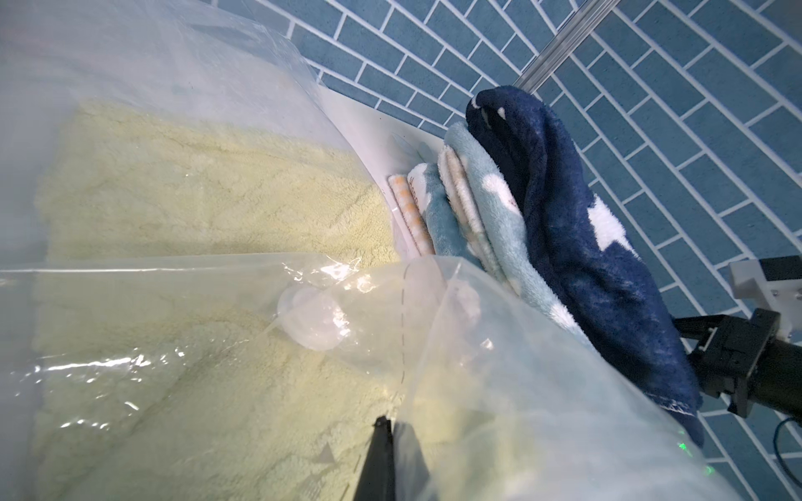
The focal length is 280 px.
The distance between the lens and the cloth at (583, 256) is 10.0 in.
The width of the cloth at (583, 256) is 3.6 in.
